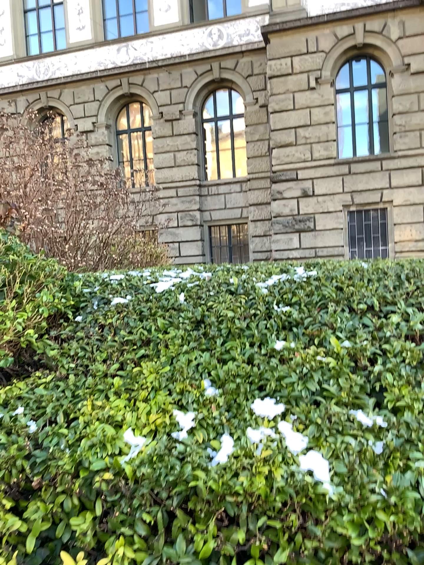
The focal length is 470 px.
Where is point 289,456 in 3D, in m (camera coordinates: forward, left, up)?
(1.94, -0.32, -0.75)

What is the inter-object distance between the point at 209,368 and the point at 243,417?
1.19ft

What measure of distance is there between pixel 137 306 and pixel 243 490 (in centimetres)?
147

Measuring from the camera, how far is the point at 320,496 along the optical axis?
1776 millimetres

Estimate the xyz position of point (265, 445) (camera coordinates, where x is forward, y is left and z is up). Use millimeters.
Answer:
(2000, -230, -725)

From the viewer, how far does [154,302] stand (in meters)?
3.02

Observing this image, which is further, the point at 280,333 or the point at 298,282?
the point at 298,282

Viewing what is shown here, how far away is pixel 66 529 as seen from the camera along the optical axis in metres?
2.11

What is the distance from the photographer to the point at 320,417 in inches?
82.0

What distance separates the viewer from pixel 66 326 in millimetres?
2891

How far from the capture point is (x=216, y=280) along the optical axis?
3.33 metres

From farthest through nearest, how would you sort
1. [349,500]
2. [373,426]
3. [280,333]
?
[280,333]
[373,426]
[349,500]

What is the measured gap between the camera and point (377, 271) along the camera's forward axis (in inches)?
128

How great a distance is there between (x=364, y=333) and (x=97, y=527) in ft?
5.27

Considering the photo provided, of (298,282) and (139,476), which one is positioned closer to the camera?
(139,476)

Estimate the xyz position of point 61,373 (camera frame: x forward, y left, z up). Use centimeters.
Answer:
(258, 82, -53)

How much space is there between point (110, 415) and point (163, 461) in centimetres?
39

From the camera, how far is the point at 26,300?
2992 millimetres

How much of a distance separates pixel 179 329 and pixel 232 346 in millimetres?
363

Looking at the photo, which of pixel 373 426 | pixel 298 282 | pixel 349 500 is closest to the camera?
pixel 349 500

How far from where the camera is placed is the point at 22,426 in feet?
7.62

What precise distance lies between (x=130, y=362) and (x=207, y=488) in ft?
2.93
